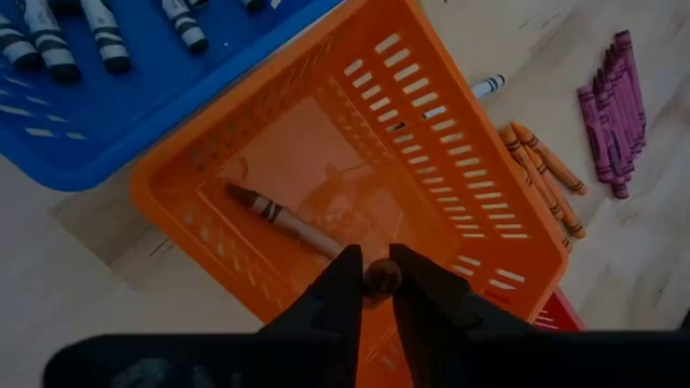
[request] Which way to the orange crayon located at 562,171 from the tool tip, left or right?
[reply] right
[request] In this wrist-cam shot, should you move up or down to point straight at the orange basket located at 350,130?
[reply] up
[request] Please tell me how far I should go up or down in the end effector's frame to center on the blue basket located at 78,128. [centimeters] Count up as positive.
[reply] 3.6
[request] How far do the fingertips need to slide left or right to match up with the blue basket located at 78,128? [centimeters] Use signs: + is right.
[reply] -10.8
[request] Sideways, where's the orange basket located at 350,130 compared to the fingertips? [centimeters] Use signs: + is right.
[reply] -0.9
[request] how far ahead along the gripper direction is the orange crayon located at 562,171
[centimeters]
[reply] 14.7
